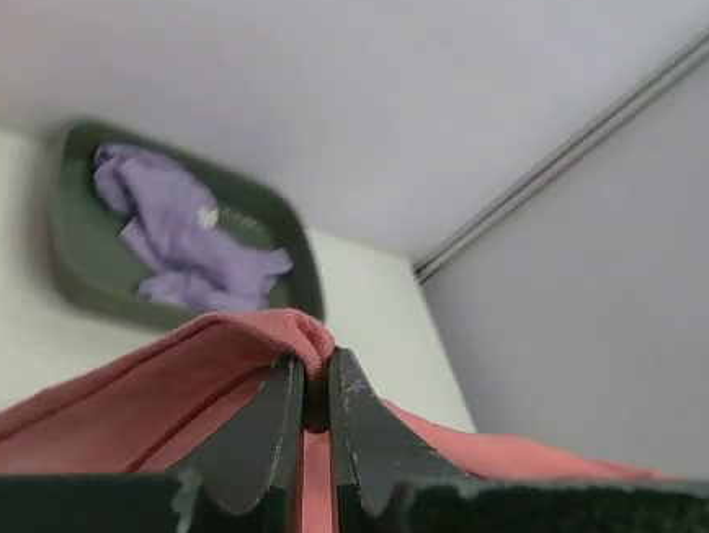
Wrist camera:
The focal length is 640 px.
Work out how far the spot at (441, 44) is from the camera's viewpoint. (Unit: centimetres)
81.6
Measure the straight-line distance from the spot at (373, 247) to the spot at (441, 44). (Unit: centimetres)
40.5
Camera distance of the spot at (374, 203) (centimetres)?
103.8
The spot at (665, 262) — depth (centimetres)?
92.0
